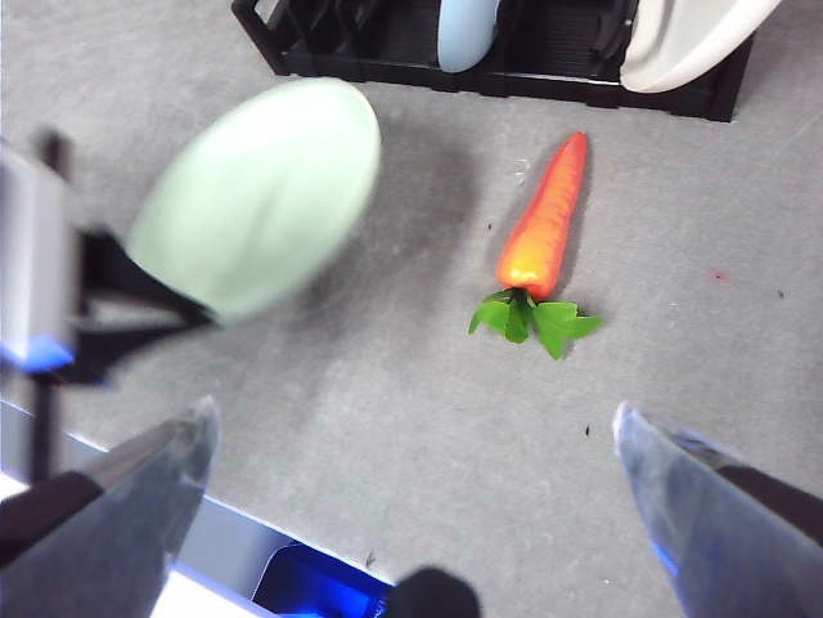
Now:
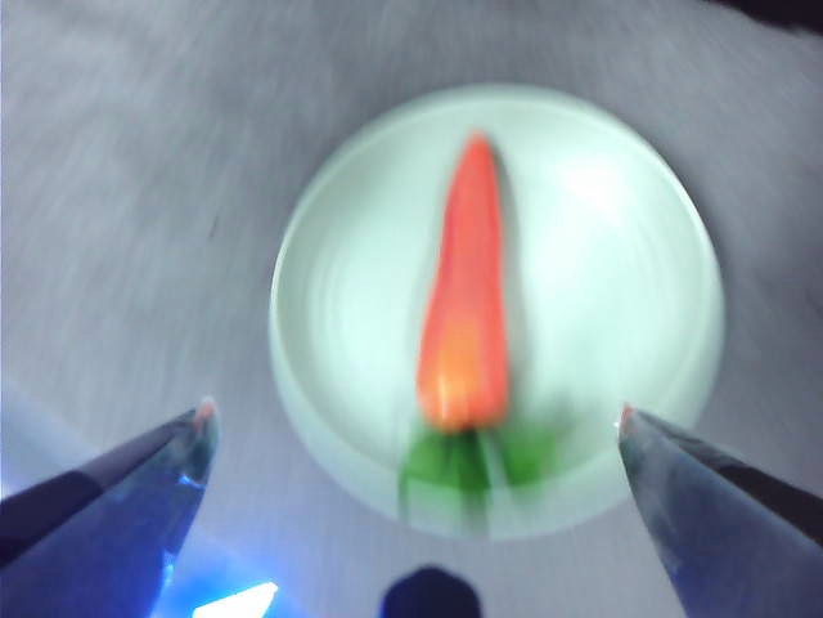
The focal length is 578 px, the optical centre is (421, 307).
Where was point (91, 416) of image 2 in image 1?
[76, 399]
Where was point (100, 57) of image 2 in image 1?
[75, 187]
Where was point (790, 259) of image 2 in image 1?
[469, 206]
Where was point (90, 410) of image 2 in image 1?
[75, 395]
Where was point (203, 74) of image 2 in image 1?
[140, 183]
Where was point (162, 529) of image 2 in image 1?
on the gripper
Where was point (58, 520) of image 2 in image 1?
on the gripper
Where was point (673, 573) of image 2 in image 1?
on the gripper
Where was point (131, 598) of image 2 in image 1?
on the gripper
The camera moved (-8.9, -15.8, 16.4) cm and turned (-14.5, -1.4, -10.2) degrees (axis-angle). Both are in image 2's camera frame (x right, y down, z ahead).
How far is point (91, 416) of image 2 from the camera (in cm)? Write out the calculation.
In image 1: (76, 399)
Lens distortion: small
Corrected for the turn = (76, 399) rotated by (14.5, 1.4, 10.2) degrees = (95, 191)
Disparity in y = 191 - 416 = -225 px
Pixels from centre = 191 - 307 = -116 px
Depth = (focal length * move down - pixels from centre * move ahead) / disparity = (578 * (-15.8) - (-116) * 16.4) / (-225) = (-9132.4 - (-1902.4)) / (-225) = -7230 / (-225) = 32.1 cm
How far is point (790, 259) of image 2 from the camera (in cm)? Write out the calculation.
In image 1: (469, 206)
Lens distortion: small
Corrected for the turn = (469, 206) rotated by (14.5, 1.4, 10.2) degrees = (520, 58)
Disparity in x = 520 - 790 = -270 px
Pixels from centre = 520 - 421 = 99 px
Depth = (focal length * move right - pixels from centre * move ahead) / disparity = (578 * (-8.9) - 99 * 16.4) / (-270) = (-5144.2 - 1623.6) / (-270) = -6767.8 / (-270) = 25.1 cm
